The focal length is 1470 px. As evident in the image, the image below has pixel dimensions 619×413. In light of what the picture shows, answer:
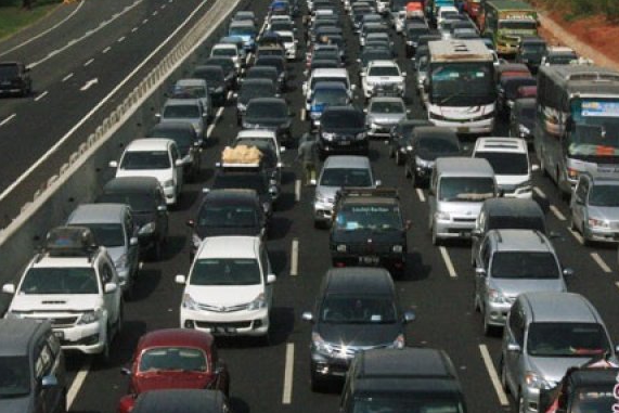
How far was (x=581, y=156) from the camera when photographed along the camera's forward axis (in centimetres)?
3839

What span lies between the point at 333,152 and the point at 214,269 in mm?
20479

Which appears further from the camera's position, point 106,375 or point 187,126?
point 187,126

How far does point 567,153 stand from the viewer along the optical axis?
3871 centimetres

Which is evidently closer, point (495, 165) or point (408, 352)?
point (408, 352)

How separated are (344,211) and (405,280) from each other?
1978mm

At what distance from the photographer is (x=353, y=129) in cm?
4593

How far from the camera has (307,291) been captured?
29867mm

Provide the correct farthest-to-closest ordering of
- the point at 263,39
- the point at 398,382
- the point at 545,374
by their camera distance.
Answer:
1. the point at 263,39
2. the point at 545,374
3. the point at 398,382

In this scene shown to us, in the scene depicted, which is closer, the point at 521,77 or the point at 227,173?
the point at 227,173

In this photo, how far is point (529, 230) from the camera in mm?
29233

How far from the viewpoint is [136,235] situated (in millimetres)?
30823

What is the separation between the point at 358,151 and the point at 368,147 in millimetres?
738

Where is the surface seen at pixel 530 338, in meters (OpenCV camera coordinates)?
(3.09, 1.85, 20.49)

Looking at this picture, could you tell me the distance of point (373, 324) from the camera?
2222cm

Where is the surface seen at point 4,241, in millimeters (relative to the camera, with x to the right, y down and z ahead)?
(-5680, 646, 27592)

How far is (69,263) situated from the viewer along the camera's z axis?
2483 cm

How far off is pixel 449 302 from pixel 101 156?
14.5 metres

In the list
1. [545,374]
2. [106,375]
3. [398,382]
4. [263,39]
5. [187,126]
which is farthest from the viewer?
[263,39]

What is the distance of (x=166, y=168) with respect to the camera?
38817 millimetres

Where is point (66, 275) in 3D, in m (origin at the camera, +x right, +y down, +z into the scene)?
(-4.04, 1.16, 24.62)

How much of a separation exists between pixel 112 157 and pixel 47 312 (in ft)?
59.7

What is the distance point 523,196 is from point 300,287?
10186mm
